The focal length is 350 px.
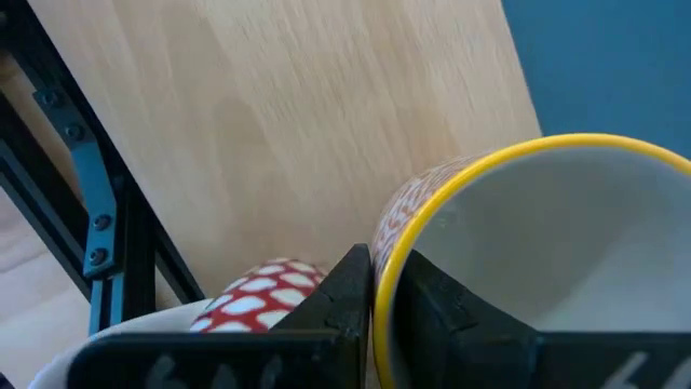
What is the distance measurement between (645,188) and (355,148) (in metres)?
0.115

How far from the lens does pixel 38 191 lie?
0.217 meters

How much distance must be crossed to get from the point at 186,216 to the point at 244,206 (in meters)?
0.032

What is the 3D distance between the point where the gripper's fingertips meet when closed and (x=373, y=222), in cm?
7.7

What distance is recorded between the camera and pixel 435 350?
0.206ft

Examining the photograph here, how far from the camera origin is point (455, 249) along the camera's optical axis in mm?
141

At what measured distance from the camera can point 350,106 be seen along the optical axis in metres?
0.172

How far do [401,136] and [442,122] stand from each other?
2.1 cm

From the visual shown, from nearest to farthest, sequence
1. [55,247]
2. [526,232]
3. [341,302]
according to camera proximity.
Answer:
[341,302] < [526,232] < [55,247]

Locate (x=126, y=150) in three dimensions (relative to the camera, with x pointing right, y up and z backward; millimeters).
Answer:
(-112, 24, -176)

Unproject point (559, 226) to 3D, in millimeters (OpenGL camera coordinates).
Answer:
(74, -10, -122)

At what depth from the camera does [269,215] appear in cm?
18.5

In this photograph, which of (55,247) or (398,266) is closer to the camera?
(398,266)

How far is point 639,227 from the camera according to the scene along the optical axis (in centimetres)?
10.5

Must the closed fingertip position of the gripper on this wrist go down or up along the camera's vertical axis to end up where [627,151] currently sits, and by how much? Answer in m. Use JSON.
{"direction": "up", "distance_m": 0.030}

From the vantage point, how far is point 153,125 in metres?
0.173

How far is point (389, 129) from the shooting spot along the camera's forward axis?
0.174 m

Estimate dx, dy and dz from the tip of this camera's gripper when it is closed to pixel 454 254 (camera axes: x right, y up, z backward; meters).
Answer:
(0.032, -0.004, -0.031)

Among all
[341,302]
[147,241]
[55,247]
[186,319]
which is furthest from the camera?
[55,247]

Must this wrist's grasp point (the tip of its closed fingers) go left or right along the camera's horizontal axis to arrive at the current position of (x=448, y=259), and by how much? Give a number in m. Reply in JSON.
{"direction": "right", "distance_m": 0.030}

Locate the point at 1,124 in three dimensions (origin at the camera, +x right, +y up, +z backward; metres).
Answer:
(-0.212, 0.045, -0.212)

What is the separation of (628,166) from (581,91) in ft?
0.511

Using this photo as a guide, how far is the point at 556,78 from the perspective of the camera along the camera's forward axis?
214 millimetres

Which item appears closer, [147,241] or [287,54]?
[287,54]

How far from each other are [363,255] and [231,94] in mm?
116

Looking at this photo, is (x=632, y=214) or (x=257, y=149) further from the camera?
(x=257, y=149)

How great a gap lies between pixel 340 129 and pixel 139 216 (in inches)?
4.87
